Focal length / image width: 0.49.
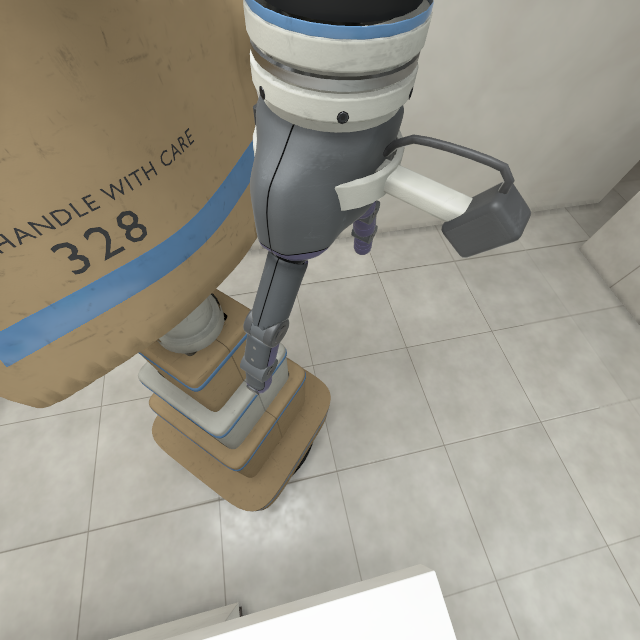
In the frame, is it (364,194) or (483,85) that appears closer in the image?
(364,194)

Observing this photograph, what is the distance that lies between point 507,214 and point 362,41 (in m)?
0.071

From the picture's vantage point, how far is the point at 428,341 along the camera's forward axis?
5.178ft

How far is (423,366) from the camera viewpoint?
1512 millimetres

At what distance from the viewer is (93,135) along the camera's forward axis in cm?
23.5

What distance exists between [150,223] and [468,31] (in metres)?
1.402

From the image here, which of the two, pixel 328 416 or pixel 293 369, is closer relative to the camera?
pixel 293 369

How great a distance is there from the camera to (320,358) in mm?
1511

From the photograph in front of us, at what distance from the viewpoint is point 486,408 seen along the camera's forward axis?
1.426m

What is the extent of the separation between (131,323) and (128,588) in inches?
48.20

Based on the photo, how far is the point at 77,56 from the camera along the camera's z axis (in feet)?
0.690

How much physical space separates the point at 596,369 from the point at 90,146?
6.529ft

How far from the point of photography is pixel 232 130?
36.0cm

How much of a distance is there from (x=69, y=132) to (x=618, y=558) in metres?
1.840

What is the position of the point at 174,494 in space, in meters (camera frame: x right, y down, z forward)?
(-0.538, 0.645, 1.216)

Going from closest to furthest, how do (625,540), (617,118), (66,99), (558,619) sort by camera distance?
(66,99)
(558,619)
(625,540)
(617,118)

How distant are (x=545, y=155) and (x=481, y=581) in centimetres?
192.7

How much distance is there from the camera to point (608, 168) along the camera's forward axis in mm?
1878

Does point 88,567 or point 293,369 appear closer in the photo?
point 293,369

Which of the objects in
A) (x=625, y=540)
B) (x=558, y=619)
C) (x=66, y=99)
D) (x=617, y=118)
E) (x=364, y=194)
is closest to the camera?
(x=364, y=194)

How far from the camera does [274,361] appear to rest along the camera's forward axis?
20.4cm

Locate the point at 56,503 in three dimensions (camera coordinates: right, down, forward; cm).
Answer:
(-95.0, 66.2, 118.6)

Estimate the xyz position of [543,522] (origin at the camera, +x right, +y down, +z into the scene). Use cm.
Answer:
(82.9, 75.1, 122.0)
